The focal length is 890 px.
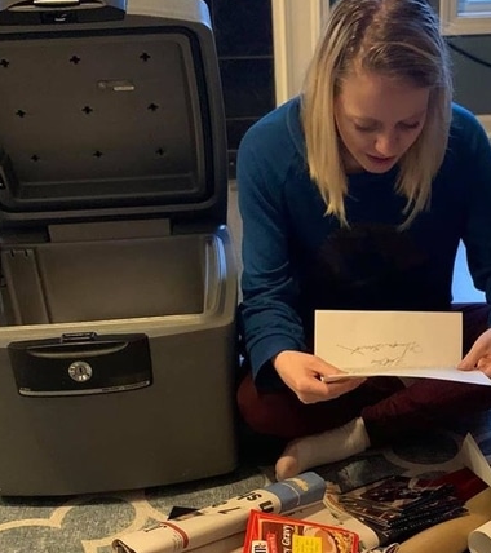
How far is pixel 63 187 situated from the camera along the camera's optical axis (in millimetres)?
1437

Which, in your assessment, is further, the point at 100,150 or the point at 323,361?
the point at 100,150

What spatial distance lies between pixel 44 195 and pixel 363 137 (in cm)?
55

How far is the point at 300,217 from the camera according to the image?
1.29 m

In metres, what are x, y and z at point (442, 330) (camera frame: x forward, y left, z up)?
(1.17, -0.26, -0.07)

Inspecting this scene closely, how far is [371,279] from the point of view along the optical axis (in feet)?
4.36

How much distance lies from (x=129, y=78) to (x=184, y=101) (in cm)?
8

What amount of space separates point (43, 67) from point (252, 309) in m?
0.44

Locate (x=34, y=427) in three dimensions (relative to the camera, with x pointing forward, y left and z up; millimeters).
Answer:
(1205, 283, -203)

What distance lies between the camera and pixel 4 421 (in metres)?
1.20

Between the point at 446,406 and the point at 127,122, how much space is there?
2.08 feet

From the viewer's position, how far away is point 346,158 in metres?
1.24

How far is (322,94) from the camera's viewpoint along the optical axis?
3.82 ft

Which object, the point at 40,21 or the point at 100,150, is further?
the point at 100,150

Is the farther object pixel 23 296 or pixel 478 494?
pixel 23 296

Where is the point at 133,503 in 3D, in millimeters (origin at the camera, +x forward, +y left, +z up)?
(1269, 160, -325)

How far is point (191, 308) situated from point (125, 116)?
0.33 metres

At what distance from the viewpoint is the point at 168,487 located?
1299 millimetres

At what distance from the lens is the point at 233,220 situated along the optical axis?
239 cm

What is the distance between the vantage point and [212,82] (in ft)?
4.10

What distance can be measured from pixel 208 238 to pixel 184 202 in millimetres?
71
